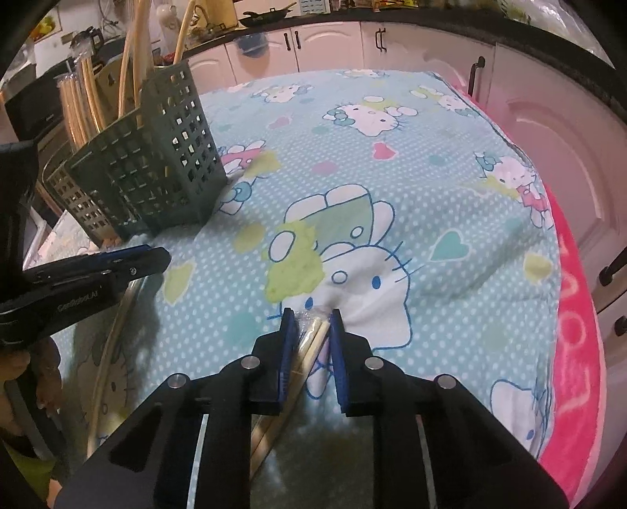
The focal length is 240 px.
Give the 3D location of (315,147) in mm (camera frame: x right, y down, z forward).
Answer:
(4, -104, 211)

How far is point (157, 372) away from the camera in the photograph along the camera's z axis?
0.11m

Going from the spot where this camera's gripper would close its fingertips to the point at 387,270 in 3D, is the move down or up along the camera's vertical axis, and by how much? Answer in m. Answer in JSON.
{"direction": "up", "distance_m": 0.029}

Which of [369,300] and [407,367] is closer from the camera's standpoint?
[407,367]

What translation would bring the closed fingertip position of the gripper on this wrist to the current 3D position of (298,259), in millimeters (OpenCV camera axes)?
(-9, -36, 12)

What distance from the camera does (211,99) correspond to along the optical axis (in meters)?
0.40

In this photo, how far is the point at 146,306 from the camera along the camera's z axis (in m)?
0.14

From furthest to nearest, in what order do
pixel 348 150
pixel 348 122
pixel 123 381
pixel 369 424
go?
pixel 348 122 → pixel 348 150 → pixel 123 381 → pixel 369 424

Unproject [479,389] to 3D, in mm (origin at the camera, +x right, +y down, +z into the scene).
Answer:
(84, 66, 85)

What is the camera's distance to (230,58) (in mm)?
1035

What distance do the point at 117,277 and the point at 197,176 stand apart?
0.311 ft

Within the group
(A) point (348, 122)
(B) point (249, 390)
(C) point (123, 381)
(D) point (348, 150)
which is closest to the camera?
(B) point (249, 390)

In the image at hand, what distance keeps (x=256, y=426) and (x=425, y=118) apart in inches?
13.03

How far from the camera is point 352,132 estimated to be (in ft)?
0.72

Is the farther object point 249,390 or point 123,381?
point 123,381

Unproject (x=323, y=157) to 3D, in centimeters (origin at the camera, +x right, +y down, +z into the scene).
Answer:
(1.1, -8.7, 19.7)

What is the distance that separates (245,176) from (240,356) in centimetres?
15.0

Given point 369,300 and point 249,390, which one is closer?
point 249,390

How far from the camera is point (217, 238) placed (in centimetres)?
16.3

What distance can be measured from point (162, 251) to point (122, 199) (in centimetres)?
6.7

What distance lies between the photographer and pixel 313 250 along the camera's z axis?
142mm

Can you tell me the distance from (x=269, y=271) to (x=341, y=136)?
162 mm

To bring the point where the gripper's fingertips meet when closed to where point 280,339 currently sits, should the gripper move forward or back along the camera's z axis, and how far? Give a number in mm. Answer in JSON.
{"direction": "back", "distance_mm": 34}

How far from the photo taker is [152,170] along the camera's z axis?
13.2cm

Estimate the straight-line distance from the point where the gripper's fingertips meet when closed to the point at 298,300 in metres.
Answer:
0.02

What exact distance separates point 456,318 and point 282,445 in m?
0.11

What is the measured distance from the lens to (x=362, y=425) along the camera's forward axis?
0.292 ft
